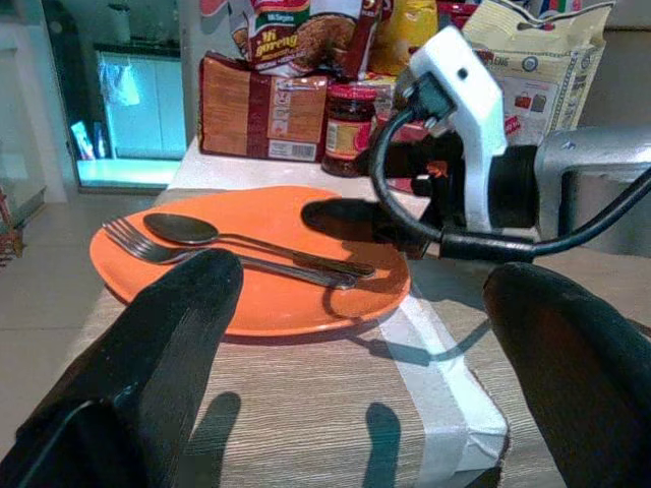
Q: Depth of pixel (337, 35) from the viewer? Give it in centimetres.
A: 50.3 centimetres
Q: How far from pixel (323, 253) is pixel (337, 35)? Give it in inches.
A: 12.4 inches
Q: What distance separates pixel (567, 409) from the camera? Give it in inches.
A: 2.9 inches
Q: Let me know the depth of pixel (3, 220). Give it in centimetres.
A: 137.0 centimetres
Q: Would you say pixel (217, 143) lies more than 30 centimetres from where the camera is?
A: Yes
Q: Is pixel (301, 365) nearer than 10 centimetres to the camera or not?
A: No
